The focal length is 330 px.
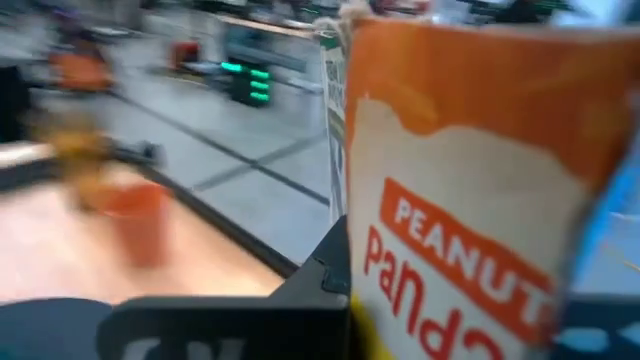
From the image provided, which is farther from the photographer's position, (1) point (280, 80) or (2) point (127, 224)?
(1) point (280, 80)

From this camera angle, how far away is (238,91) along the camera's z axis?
147.98 inches

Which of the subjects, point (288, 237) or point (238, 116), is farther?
point (238, 116)

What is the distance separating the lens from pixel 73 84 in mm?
3429

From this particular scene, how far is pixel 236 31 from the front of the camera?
11.809 feet

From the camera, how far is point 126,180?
643mm

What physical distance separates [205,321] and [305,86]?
12.207ft

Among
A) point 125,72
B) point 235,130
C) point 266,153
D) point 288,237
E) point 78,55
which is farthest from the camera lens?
point 125,72

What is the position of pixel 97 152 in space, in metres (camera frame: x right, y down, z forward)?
(-0.361, -0.044, 0.528)

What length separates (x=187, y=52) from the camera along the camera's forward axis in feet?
13.844

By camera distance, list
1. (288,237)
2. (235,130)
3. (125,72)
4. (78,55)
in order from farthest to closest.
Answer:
(125,72) → (78,55) → (235,130) → (288,237)

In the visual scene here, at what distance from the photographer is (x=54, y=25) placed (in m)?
3.394

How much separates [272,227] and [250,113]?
77.05 inches

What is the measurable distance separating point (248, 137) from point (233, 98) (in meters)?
1.042

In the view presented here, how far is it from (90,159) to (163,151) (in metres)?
2.284

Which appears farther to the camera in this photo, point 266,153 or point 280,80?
point 280,80

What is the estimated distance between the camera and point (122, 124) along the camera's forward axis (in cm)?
300.2

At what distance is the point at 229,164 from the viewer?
2532 millimetres

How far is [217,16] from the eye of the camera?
3.703 meters

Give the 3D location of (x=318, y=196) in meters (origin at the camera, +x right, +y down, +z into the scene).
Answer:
(0.005, 0.120, 2.258)

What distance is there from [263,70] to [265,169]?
154.8 cm

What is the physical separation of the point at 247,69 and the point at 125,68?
188.3 centimetres

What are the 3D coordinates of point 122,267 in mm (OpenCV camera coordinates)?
(-274, 124, 453)
